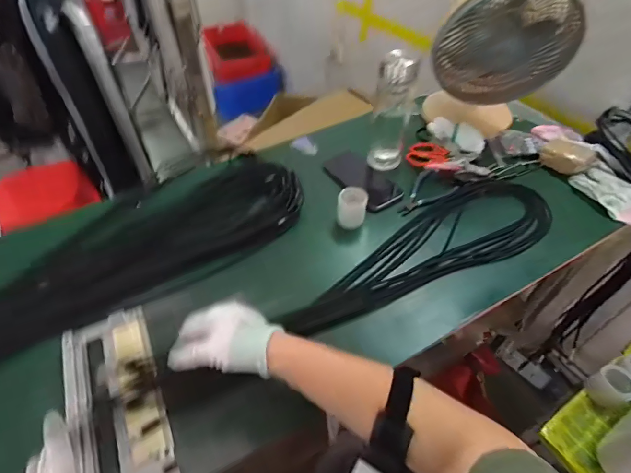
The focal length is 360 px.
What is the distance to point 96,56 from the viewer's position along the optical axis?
28.74 inches

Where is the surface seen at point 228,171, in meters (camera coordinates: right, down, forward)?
(-0.168, -0.125, 0.678)

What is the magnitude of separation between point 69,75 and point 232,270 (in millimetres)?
663

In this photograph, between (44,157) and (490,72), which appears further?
(44,157)

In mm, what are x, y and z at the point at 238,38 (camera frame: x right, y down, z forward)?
(-451, -1142, 1995)

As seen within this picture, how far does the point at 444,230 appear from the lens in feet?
2.008

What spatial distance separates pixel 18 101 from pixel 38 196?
36.2cm

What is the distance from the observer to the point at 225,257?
675mm

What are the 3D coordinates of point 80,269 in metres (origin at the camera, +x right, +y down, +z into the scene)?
(-0.383, 0.053, 0.571)

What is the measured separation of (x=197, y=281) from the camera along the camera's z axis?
66.6cm

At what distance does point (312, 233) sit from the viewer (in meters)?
0.645

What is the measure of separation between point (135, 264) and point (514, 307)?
34.69 inches

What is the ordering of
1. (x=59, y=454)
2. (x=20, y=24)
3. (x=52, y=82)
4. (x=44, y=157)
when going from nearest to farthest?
1. (x=59, y=454)
2. (x=20, y=24)
3. (x=52, y=82)
4. (x=44, y=157)

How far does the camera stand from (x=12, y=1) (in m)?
0.744

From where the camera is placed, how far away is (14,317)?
0.498 m

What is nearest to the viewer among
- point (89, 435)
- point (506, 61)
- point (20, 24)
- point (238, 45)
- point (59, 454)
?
point (59, 454)

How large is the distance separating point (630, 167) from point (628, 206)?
10.1 centimetres

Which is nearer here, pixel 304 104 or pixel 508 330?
pixel 508 330

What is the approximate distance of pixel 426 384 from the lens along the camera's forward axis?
398mm

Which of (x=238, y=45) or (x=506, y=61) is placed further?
(x=238, y=45)

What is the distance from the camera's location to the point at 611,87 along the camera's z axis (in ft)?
2.698

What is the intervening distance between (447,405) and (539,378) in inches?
38.49

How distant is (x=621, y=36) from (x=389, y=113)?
55.9 cm
